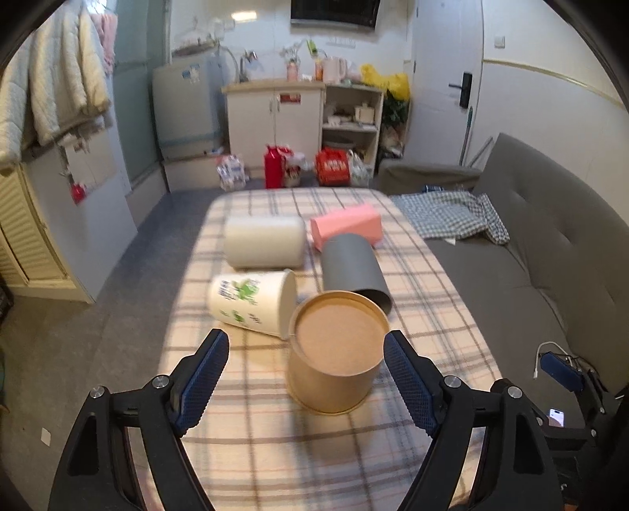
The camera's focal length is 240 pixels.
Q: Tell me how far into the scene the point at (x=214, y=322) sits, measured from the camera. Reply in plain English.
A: It's 26.7 cm away.
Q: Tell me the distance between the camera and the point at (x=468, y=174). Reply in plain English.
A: Close to 93.6 cm.
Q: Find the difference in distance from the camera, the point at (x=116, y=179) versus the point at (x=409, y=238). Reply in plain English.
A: 61.3 cm more distance.
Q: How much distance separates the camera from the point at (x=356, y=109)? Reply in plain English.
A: The point at (x=356, y=109) sits about 164.1 cm away.
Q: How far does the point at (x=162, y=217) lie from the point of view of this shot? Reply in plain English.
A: Roughly 144.7 cm from the viewpoint.
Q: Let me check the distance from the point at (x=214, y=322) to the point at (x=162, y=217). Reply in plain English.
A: About 153.7 cm apart.
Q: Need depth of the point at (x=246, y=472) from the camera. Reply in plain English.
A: I'd estimate 14.9 cm.
